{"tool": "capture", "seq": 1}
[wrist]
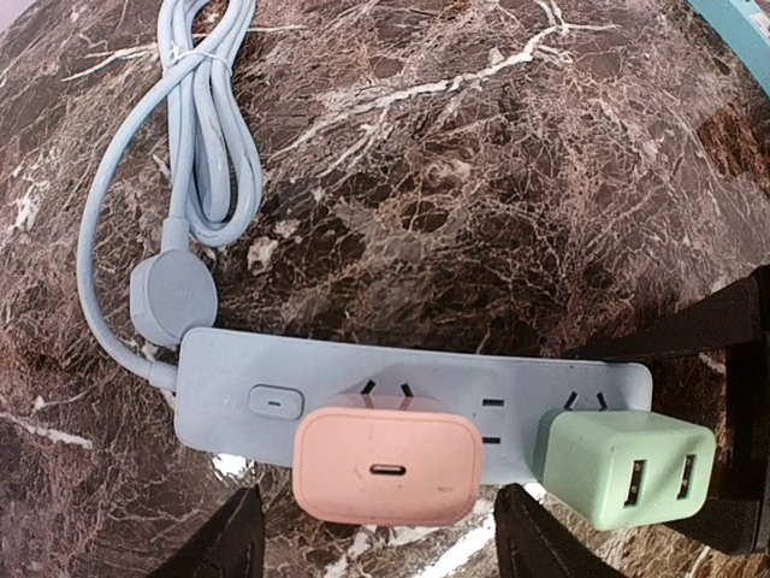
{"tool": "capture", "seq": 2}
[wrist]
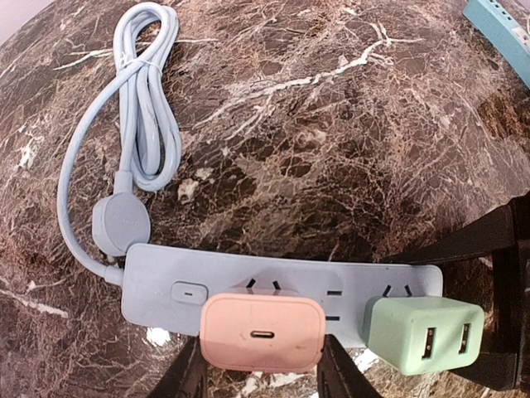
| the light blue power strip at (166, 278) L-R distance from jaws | 5 centimetres to the left |
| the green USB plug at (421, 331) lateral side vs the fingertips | right |
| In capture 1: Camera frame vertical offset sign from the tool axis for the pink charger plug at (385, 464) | up |
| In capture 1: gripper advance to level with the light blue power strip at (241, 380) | 4 centimetres |
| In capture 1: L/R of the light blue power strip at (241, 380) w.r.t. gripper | left |
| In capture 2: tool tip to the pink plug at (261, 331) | 1 centimetre |
